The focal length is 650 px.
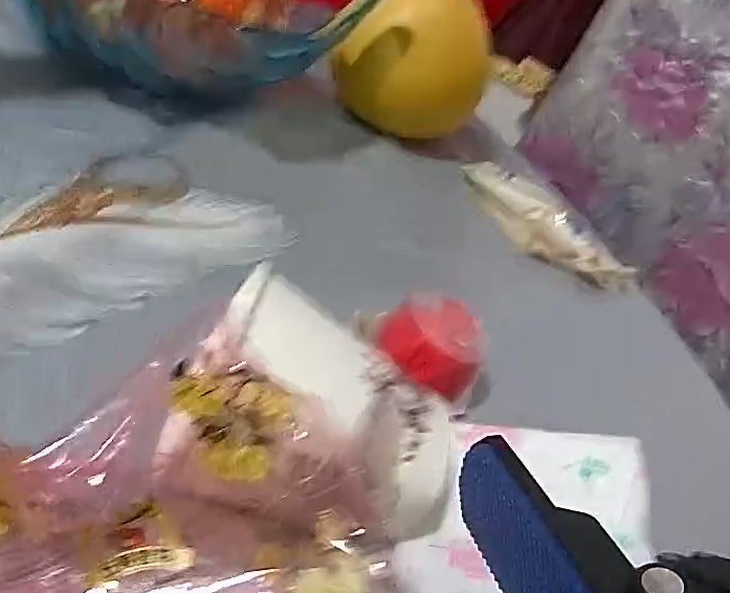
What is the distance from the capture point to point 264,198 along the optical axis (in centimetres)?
33.2

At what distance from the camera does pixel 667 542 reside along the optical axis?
0.296 meters

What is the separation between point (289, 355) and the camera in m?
0.188

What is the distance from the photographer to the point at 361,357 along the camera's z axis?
0.208 m

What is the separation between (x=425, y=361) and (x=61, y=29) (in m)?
0.260

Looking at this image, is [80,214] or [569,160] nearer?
[80,214]

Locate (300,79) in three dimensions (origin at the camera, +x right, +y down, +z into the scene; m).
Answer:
(-0.048, -0.174, 0.498)

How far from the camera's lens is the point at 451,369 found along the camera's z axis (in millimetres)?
265

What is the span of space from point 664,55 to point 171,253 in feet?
1.896

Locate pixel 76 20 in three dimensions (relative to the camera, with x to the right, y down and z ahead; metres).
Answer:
(-0.149, -0.151, 0.299)

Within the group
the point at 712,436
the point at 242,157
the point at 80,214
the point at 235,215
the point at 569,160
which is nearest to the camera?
the point at 80,214

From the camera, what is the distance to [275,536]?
16.7 cm

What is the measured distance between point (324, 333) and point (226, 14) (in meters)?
0.208

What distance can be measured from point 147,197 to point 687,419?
376 millimetres

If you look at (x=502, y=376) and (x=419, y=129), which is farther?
(x=419, y=129)

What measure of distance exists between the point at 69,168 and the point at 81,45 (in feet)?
0.303

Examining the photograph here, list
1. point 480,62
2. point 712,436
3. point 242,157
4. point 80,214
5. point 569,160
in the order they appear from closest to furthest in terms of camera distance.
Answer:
point 80,214 < point 242,157 < point 712,436 < point 480,62 < point 569,160

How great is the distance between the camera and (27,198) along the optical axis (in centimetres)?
23.8

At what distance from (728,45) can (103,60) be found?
1.929 ft

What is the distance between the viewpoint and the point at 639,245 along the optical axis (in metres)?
0.651

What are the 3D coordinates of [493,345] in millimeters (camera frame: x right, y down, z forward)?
(70, 26, 342)

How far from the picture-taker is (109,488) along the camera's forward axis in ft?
0.513

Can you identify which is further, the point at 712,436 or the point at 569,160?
the point at 569,160
